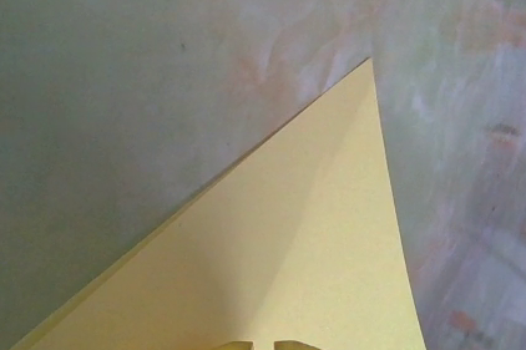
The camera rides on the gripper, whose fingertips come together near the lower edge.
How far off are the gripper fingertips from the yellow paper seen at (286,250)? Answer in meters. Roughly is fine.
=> 0.02 m
